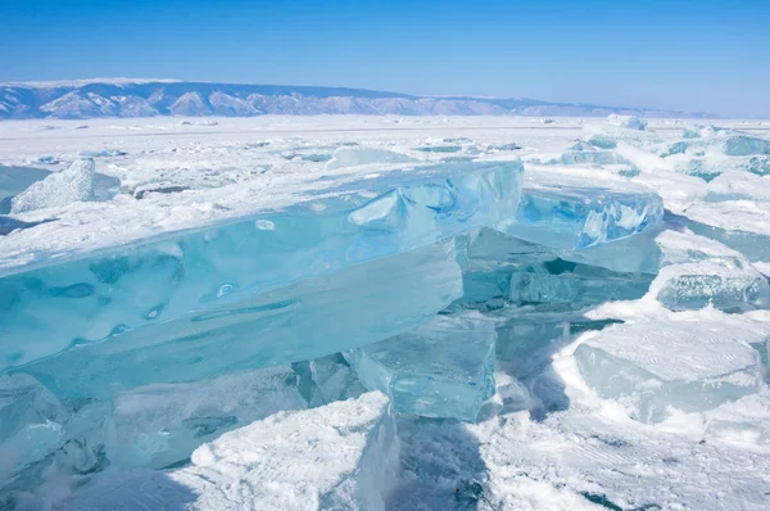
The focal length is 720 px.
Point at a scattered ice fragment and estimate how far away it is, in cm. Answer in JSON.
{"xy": [673, 365], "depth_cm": 231.8}
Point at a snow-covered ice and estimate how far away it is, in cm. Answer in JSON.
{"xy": [58, 189], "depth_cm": 455.3}
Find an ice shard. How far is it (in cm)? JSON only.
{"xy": [231, 325], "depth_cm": 237.8}
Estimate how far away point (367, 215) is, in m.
2.35
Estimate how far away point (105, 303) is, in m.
1.99
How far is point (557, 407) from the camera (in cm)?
237.7
